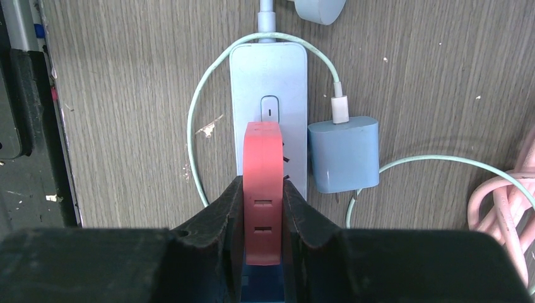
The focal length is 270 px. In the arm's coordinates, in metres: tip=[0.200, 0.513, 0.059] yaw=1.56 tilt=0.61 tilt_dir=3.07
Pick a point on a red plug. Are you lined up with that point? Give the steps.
Red plug: at (262, 164)
Going straight down, the gripper lands at: (263, 183)
Error right in the image ≈ -0.001 m
Error up in the image ≈ 0.021 m
Image right, in the arm's axes = (cos(yaw), sin(yaw)) = (cos(1.56), sin(1.56)) = (0.011, 1.000)
Image up, in the arm's axes = (-sin(yaw), cos(yaw)) = (-1.000, 0.011)
Move = error right × image right + error up × image up = -0.001 × (0.011, 1.000) + 0.021 × (-1.000, 0.011) = (-0.021, -0.001) m
Target = tip + move = (0.200, 0.513) + (-0.021, -0.001) = (0.179, 0.512) m
Length of the move = √((-0.021)² + (-0.001)²) = 0.021 m
Lined up (within 0.02 m)? 0.021 ≥ 0.02, so no
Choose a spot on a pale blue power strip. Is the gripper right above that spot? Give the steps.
Pale blue power strip: at (268, 69)
Going straight down, the gripper lands at: (263, 183)
Error right in the image ≈ 0.002 m
Error up in the image ≈ 0.060 m
Image right, in the arm's axes = (cos(yaw), sin(yaw)) = (cos(1.56), sin(1.56)) = (0.011, 1.000)
Image up, in the arm's axes = (-sin(yaw), cos(yaw)) = (-1.000, 0.011)
Move = error right × image right + error up × image up = 0.002 × (0.011, 1.000) + 0.060 × (-1.000, 0.011) = (-0.060, 0.003) m
Target = tip + move = (0.200, 0.513) + (-0.060, 0.003) = (0.140, 0.516) m
Length of the move = √((-0.060)² + 0.003²) = 0.060 m
Lined up (within 0.02 m)? 0.060 ≥ 0.02, so no
